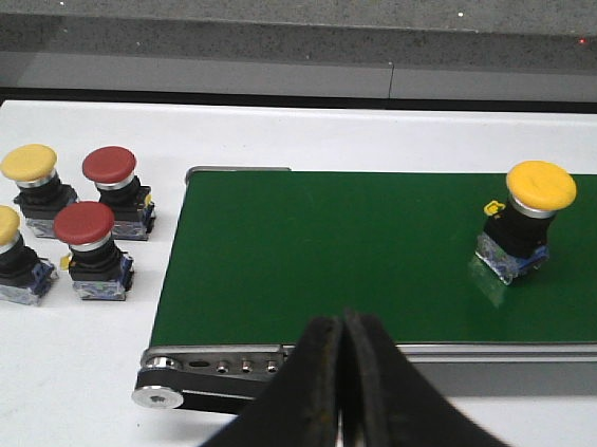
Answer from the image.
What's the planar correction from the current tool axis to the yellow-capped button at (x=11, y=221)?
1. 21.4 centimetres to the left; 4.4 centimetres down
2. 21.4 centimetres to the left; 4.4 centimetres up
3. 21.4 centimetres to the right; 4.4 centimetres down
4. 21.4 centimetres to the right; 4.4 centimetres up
1
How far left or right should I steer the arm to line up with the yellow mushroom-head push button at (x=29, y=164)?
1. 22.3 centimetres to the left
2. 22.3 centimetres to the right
1
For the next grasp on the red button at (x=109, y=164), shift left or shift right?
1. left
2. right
1
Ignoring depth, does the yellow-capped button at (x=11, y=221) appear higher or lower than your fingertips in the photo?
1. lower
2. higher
2
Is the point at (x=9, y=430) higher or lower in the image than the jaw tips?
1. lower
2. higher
1
